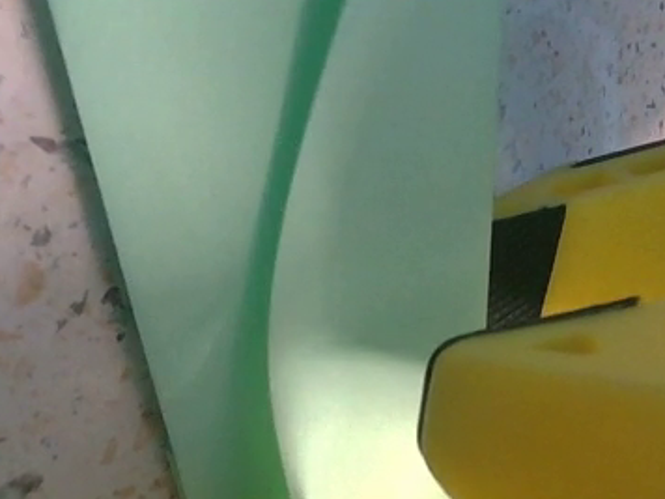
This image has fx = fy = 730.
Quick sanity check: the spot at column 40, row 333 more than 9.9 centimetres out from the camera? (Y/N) N
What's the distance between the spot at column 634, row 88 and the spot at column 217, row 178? 12.9 centimetres
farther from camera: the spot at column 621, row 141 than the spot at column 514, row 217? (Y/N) Y
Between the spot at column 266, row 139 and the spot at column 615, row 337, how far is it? 4.2 centimetres
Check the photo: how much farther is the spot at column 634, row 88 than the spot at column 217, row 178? 9.4 centimetres
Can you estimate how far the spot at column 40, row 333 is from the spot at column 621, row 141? 14.4 centimetres
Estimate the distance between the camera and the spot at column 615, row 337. 6.9 centimetres
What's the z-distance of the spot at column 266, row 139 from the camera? 8.3 centimetres
